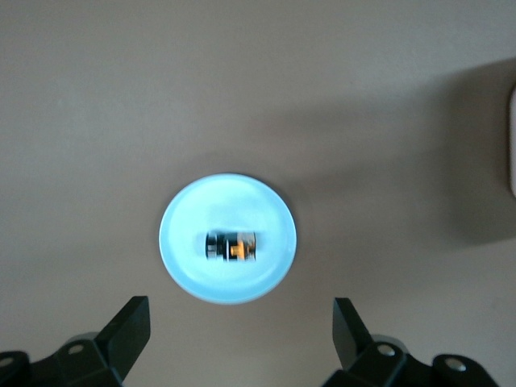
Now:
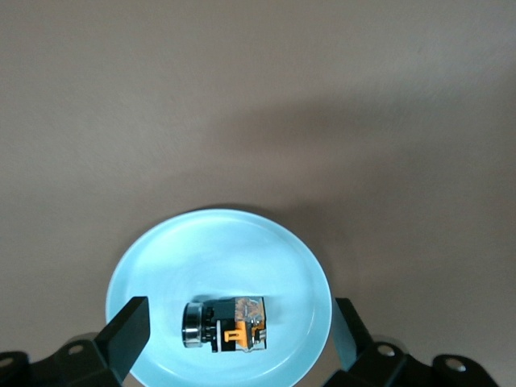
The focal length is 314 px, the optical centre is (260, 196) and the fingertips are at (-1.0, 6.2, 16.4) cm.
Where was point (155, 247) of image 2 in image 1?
[188, 199]
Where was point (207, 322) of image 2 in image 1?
[220, 243]
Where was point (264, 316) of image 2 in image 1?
[255, 241]
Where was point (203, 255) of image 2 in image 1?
[219, 204]
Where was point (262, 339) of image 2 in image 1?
[253, 254]
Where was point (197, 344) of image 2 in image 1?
[214, 256]
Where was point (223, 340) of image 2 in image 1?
[230, 254]
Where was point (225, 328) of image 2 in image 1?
[232, 244]
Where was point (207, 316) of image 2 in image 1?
[220, 238]
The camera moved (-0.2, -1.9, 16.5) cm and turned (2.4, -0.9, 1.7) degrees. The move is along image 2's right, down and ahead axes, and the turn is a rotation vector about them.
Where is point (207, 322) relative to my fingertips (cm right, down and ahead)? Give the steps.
In image 1: (220, 243)
Lens distortion: small
With the camera's turn undone = (220, 243) rotated by (-2.4, 0.9, -1.7) degrees = (226, 258)
Parallax in y = 258 - 322 = -64 px
Pixels from centre = 258 - 196 = 62 px
Depth = (focal length · move down - pixels from centre · move ahead) / parallax = (314 · (-1.9) - 62 · 16.5) / (-64) = (-596.6 - 1023) / (-64) = -1619.6 / (-64) = 25.3 cm
Right of the camera = (x - centre x) · depth / focal length = (207 - 260) · 25.3 / 314 = -4.3 cm
Down from the camera = (y - centre y) · depth / focal length = (322 - 196) · 25.3 / 314 = 10.2 cm
Offset = (right, down, depth) - fingertips = (-4.3, 10.2, 25.3) - (-1.0, 6.2, 16.4) = (-3.3, 4.0, 8.9) cm
Between the fingers? no
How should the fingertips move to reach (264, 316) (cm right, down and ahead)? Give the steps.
In image 1: (255, 241)
Lens distortion: small
With the camera's turn undone = (255, 241) rotated by (-2.4, 0.9, -1.7) degrees = (261, 255)
Parallax in y = 255 - 316 = -61 px
Pixels from centre = 255 - 196 = 59 px
Depth = (focal length · move down - pixels from centre · move ahead) / parallax = (314 · (-1.9) - 59 · 16.5) / (-61) = (-596.6 - 973.5) / (-61) = -1570.1 / (-61) = 25.7 cm
Right of the camera = (x - centre x) · depth / focal length = (264 - 260) · 25.7 / 314 = 0.3 cm
Down from the camera = (y - centre y) · depth / focal length = (316 - 196) · 25.7 / 314 = 9.8 cm
Offset = (right, down, depth) - fingertips = (0.3, 9.8, 25.7) - (-1.0, 6.2, 16.4) = (1.3, 3.6, 9.3) cm
Between the fingers? no
